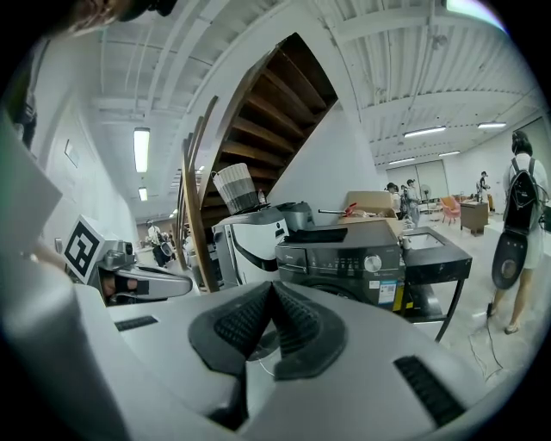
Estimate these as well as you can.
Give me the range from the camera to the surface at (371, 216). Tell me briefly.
The depth at the surface at (371, 216) is 129 cm.

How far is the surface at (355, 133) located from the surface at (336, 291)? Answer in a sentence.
Measured point to point, the surface at (355, 133) and the surface at (336, 291) are 210 cm apart.

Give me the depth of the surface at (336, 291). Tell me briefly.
The surface at (336, 291) is at a depth of 53 cm.

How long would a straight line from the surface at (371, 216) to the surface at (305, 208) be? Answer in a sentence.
Going straight from the surface at (371, 216) to the surface at (305, 208) covers 82 cm.

